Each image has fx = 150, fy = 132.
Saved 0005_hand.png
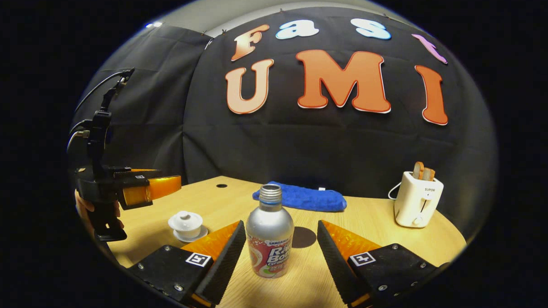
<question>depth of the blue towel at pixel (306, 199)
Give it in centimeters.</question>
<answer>Approximately 42.5 cm</answer>
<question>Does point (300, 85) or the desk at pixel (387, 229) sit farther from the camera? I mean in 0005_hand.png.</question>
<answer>Point (300, 85)</answer>
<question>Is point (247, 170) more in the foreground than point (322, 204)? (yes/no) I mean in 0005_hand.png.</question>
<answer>No</answer>
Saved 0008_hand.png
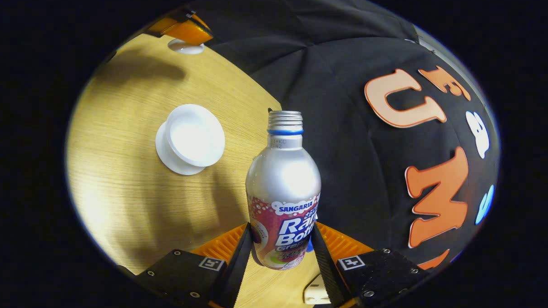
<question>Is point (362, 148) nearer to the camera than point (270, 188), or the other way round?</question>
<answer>Point (270, 188)</answer>
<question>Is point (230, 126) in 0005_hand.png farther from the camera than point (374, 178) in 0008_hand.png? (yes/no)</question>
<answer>Yes</answer>
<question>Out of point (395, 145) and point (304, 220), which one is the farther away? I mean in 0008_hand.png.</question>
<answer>Point (395, 145)</answer>
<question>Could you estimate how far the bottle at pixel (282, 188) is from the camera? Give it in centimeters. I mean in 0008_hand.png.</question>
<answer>Approximately 8.6 cm</answer>
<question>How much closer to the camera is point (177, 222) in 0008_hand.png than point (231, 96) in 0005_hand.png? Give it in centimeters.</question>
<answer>50.3 cm</answer>
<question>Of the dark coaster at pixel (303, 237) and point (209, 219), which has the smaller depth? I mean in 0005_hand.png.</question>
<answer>The dark coaster at pixel (303, 237)</answer>
